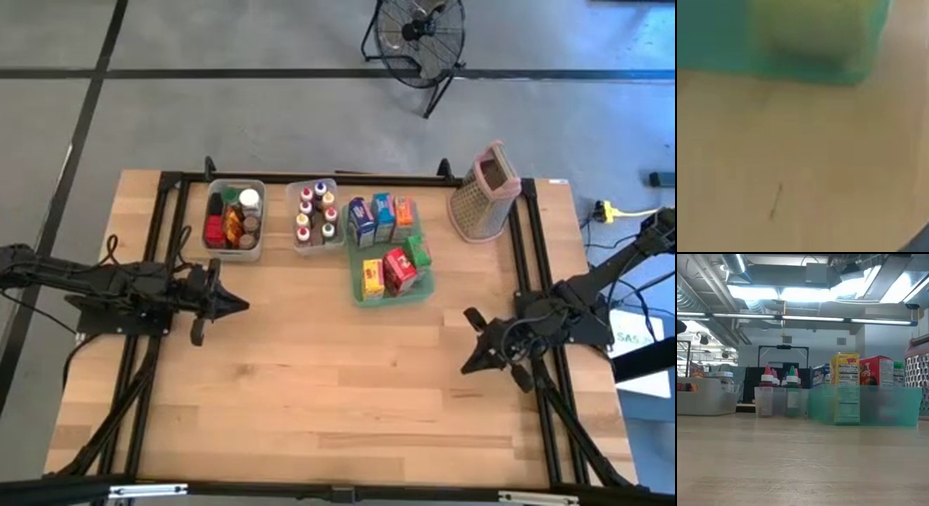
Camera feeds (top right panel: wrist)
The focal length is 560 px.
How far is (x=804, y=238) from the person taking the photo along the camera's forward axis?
275 millimetres

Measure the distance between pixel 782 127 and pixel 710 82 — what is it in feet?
0.19

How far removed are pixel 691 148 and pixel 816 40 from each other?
9.5 cm

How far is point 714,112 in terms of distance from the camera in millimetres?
344

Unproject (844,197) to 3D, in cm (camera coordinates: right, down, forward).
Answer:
(2.2, 3.6, 29.7)

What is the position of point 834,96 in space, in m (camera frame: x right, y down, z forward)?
(0.020, -0.018, 0.364)

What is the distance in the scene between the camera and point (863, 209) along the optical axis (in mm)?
291

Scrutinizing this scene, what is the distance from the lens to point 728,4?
0.34m

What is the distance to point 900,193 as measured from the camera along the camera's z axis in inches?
11.77

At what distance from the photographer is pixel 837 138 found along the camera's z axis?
1.090 feet

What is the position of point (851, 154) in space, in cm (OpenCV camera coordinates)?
(2.8, 1.6, 32.2)

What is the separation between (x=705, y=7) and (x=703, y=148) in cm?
8.4

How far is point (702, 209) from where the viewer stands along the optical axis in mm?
287

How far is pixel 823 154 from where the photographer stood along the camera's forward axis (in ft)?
1.05

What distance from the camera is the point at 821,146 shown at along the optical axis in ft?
1.07
